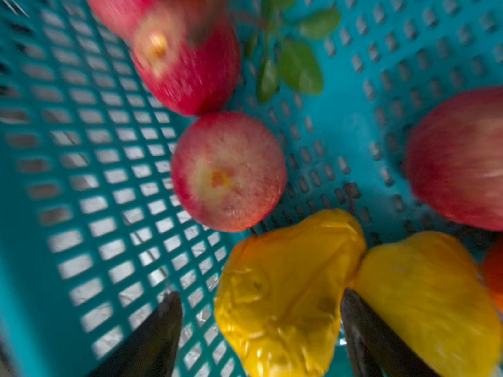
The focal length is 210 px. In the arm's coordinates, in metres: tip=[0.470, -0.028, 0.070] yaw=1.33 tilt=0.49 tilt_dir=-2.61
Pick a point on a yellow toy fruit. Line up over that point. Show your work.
Yellow toy fruit: pixel (285, 294)
Where the gripper would land: (260, 303)
Error right in the image ~ 0.010 m
Error up in the image ~ 0.004 m
Image right, in the arm's axes = (cos(yaw), sin(yaw)) = (cos(1.33), sin(1.33)) = (0.238, 0.971)
Image up, in the arm's axes = (-sin(yaw), cos(yaw)) = (-0.971, 0.238)
Move = error right * image right + error up * image up = 0.010 * (0.238, 0.971) + 0.004 * (-0.971, 0.238) = (-0.002, 0.011) m
Target = tip + move = (0.470, -0.028) + (-0.002, 0.011) = (0.468, -0.017) m
Length of the move = sqrt((-0.002)**2 + 0.011**2) = 0.011 m
Lined up before the move (within 0.02 m)? 0.011 < 0.02, so yes
